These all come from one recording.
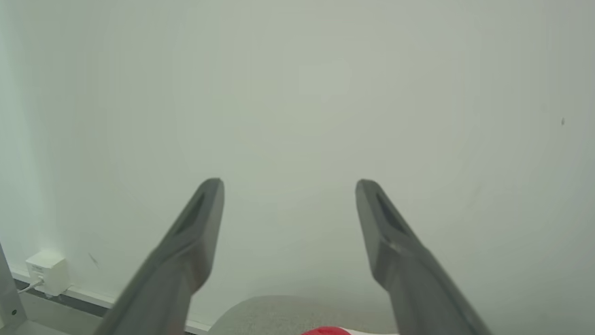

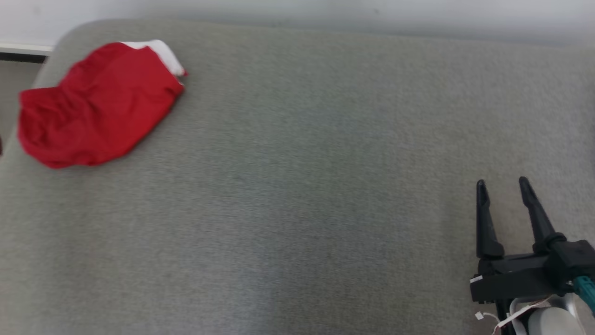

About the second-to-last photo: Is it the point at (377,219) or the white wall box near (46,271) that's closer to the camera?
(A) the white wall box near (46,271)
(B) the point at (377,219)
(B) the point at (377,219)
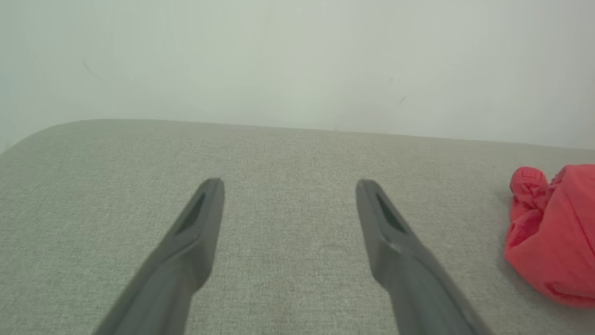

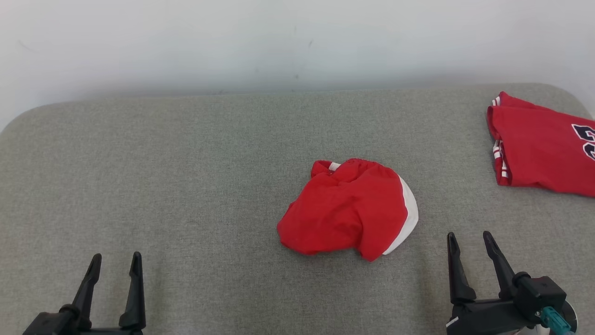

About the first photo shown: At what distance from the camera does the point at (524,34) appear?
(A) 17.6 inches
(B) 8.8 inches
(A) 17.6 inches
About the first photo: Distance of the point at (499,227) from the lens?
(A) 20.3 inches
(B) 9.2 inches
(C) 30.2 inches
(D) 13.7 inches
(A) 20.3 inches
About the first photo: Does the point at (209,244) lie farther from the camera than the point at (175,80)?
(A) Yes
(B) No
(B) No
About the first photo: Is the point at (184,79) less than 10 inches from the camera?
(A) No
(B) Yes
(A) No
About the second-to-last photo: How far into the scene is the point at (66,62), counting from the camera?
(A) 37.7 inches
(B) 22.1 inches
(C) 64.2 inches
(B) 22.1 inches
